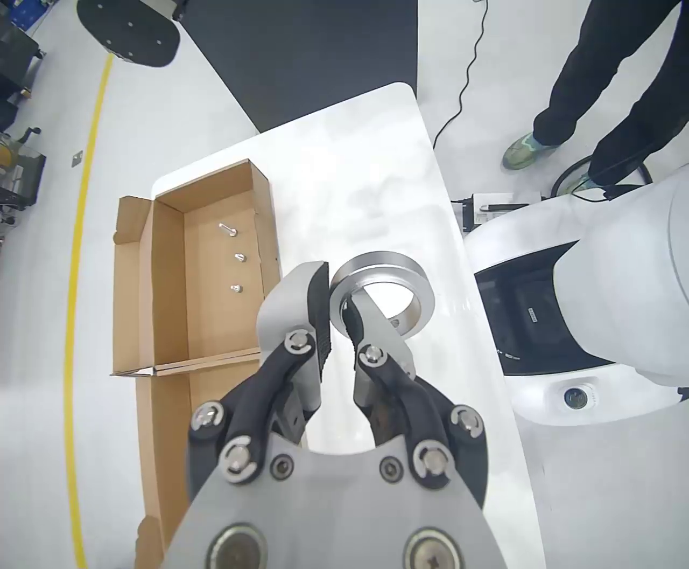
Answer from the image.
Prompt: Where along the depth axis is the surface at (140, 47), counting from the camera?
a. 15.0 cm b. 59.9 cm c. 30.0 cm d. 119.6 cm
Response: a.

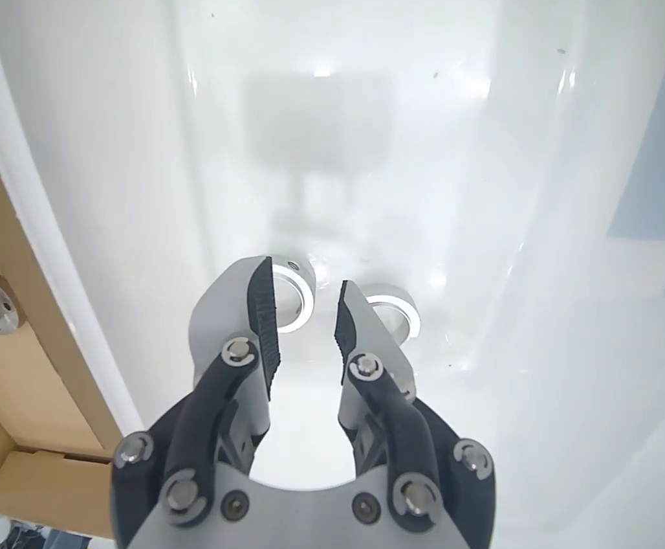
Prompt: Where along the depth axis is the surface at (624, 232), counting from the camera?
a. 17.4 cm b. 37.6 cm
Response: a.

